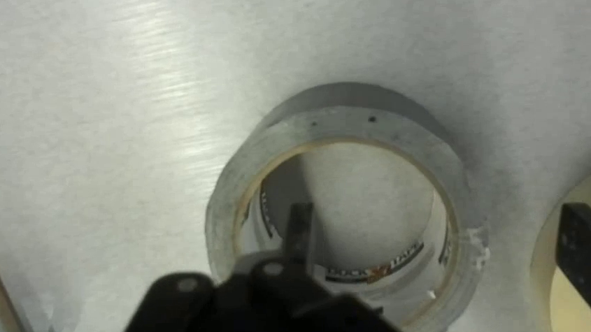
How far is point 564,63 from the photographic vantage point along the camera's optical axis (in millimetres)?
198

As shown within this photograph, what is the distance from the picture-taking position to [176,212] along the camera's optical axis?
0.803 feet

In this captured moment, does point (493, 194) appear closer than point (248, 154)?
No

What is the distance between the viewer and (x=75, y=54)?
0.743 feet

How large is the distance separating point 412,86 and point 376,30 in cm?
2.7

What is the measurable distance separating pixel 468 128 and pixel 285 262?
12.3cm

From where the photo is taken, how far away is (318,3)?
20.5 cm

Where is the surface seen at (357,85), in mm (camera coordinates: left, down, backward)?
(-25, -32, -205)

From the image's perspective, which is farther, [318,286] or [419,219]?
[419,219]

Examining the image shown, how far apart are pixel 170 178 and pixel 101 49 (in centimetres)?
6.3

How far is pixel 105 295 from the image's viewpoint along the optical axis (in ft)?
0.87

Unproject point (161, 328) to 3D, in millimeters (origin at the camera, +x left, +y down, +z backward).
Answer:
(25, 31, -100)

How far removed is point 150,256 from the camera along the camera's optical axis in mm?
255

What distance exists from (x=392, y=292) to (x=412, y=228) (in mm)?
33

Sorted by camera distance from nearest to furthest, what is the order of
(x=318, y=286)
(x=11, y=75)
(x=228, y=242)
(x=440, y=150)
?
(x=318, y=286) < (x=440, y=150) < (x=228, y=242) < (x=11, y=75)

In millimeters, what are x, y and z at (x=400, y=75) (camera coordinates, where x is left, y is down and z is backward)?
(-43, -38, -209)

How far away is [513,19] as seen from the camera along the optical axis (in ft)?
0.64

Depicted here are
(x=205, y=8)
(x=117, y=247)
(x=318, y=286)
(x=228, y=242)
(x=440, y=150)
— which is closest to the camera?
(x=318, y=286)

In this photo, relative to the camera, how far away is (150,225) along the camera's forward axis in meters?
0.25

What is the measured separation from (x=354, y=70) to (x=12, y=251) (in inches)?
7.45

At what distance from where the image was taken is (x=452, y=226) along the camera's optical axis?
0.18 metres

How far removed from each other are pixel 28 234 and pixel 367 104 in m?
0.18

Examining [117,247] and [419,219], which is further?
[117,247]
